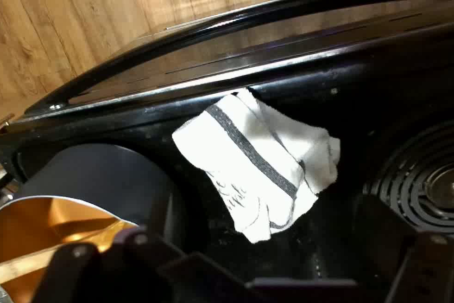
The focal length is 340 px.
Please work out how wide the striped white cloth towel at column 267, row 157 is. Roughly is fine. approximately 13 centimetres
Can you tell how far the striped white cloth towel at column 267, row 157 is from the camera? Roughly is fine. approximately 36 centimetres
